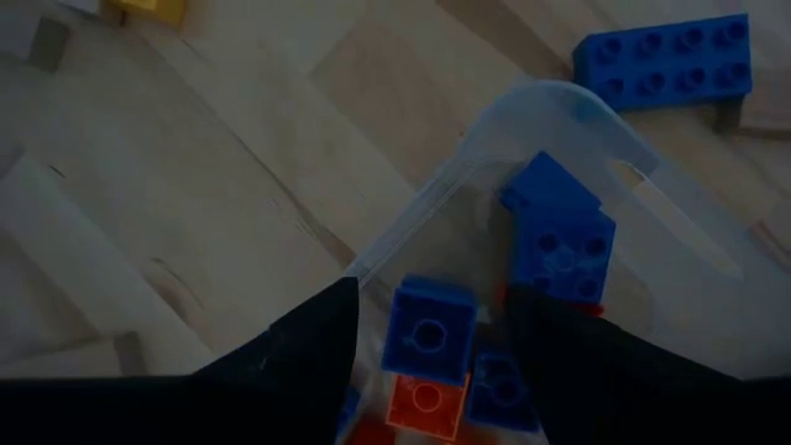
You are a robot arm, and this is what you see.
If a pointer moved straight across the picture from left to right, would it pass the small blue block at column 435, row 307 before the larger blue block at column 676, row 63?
yes

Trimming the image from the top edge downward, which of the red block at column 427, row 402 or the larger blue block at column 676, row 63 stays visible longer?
the red block

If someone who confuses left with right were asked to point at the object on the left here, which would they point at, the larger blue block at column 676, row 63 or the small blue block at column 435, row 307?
the larger blue block

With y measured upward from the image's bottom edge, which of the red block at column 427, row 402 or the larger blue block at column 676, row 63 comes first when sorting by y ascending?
the red block

